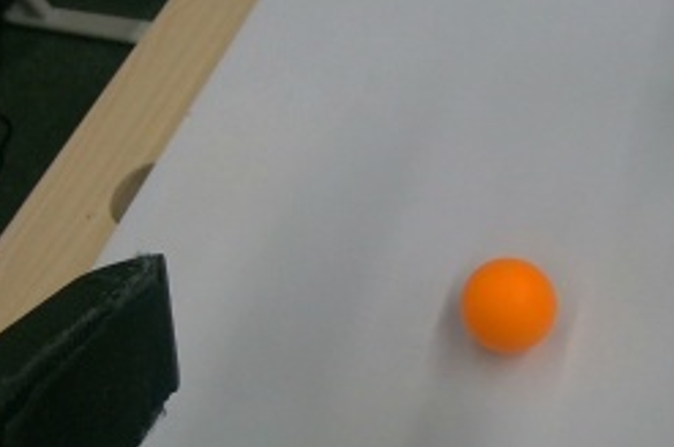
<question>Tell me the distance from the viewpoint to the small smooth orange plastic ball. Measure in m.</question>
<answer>0.239 m</answer>
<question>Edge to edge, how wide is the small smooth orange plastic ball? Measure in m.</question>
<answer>0.038 m</answer>
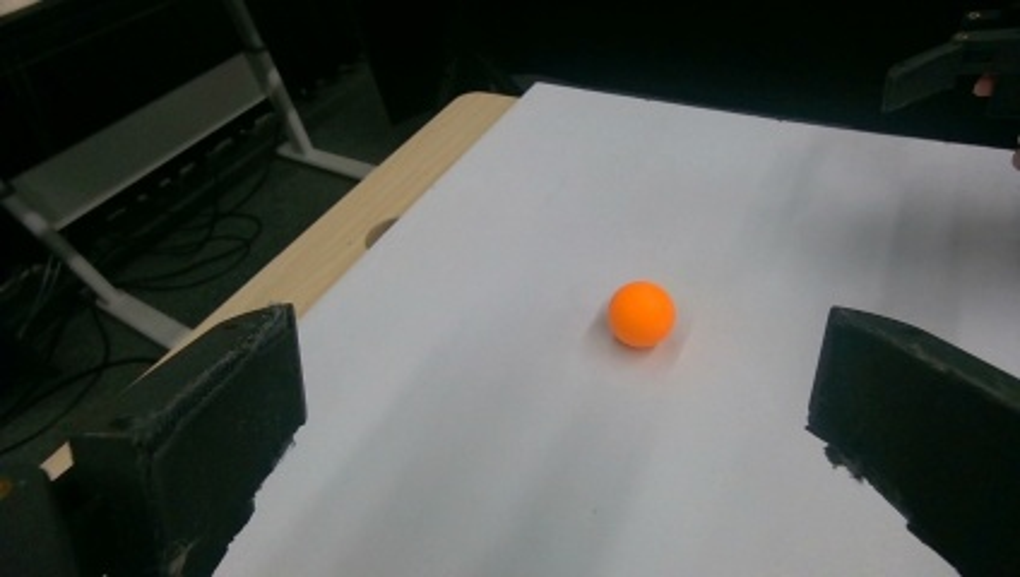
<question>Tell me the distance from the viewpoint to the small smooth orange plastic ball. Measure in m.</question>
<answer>0.305 m</answer>
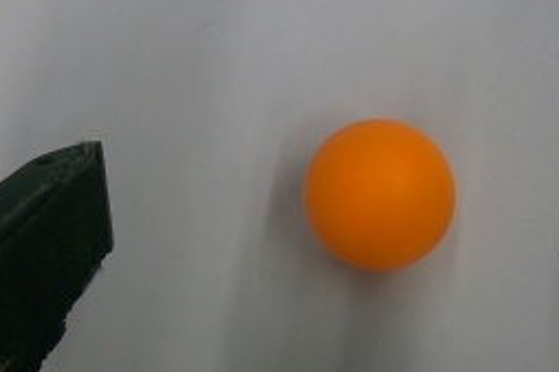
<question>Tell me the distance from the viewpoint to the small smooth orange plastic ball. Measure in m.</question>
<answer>0.114 m</answer>
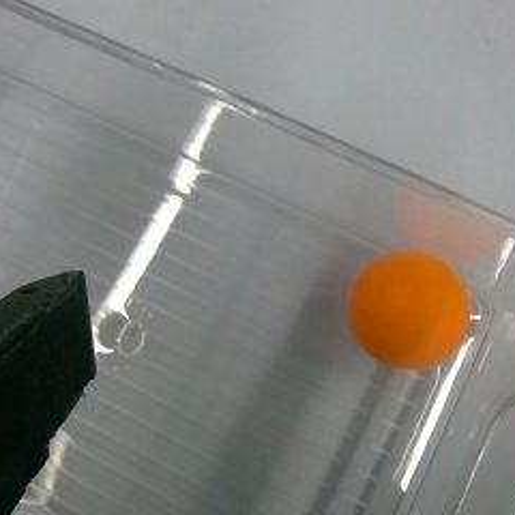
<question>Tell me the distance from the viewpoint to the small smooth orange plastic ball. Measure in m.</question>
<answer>0.150 m</answer>
